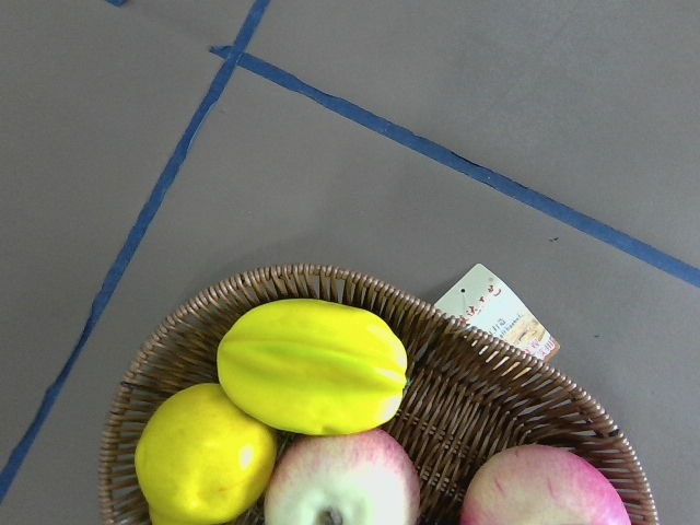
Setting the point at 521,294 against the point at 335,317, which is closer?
the point at 335,317

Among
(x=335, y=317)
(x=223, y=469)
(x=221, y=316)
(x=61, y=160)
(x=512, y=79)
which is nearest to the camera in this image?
(x=223, y=469)

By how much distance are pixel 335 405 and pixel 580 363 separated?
0.16 metres

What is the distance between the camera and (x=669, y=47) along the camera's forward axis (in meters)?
0.32

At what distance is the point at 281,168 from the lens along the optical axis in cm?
33.4

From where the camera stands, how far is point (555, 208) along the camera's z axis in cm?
31.9

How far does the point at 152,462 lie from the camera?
242mm

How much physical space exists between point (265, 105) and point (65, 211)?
0.15 m

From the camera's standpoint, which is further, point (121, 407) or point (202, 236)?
point (202, 236)

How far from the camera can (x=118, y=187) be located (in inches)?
13.47

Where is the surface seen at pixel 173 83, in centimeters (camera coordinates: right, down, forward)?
(-12.1, -12.0, 34.3)

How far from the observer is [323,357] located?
0.25 metres

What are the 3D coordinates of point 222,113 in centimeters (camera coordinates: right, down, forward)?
(-8.6, -9.9, 33.9)

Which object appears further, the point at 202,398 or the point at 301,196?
the point at 301,196

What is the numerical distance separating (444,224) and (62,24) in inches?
11.79

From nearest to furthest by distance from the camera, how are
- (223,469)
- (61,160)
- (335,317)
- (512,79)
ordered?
(223,469) → (335,317) → (512,79) → (61,160)

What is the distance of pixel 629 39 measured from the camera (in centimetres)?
32.1

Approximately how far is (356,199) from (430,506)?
0.643 ft

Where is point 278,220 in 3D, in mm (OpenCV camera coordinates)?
(-48, -27, 332)

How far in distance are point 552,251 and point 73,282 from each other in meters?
0.32

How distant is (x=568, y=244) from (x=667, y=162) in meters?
0.08

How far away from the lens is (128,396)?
29.1cm

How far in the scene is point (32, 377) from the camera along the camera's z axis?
33.9cm
